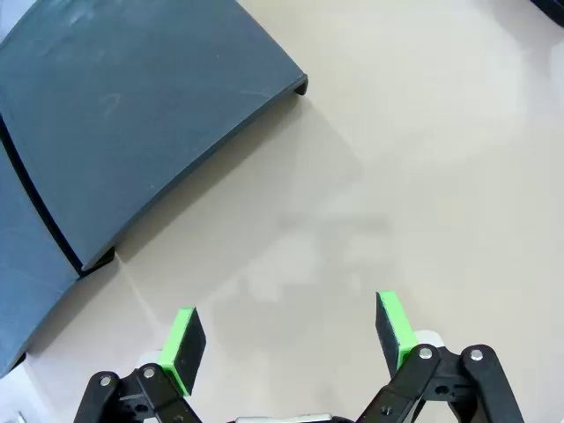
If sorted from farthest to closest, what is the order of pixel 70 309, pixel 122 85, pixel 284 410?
pixel 70 309
pixel 284 410
pixel 122 85

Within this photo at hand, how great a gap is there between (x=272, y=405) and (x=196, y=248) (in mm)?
147

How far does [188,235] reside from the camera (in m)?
0.261

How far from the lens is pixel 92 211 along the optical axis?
0.204 meters

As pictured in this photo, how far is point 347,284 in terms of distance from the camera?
0.775 ft

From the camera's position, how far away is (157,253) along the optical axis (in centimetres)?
26.4

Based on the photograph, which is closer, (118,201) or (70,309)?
(118,201)

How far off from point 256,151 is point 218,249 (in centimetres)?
8.6

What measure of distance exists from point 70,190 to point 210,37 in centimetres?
15.1

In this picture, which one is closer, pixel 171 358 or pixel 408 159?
pixel 171 358

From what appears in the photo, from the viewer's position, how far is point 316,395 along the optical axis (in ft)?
0.757

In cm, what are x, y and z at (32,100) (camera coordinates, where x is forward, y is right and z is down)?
(19.5, -21.0, -9.7)

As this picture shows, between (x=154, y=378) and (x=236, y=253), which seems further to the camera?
(x=236, y=253)

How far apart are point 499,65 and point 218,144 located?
264 mm

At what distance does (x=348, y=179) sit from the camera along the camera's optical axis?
0.800 ft

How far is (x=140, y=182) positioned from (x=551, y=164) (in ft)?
1.112

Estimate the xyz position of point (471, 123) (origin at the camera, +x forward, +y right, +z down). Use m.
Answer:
(0.230, 0.158, -0.078)

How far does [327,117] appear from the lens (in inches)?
9.89

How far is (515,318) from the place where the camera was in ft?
0.685

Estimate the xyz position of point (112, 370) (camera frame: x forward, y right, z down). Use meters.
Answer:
(0.262, -0.172, 0.154)

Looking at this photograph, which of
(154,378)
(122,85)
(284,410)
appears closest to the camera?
(154,378)

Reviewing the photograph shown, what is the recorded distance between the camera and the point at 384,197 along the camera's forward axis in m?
0.238

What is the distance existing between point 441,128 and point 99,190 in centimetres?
26.9
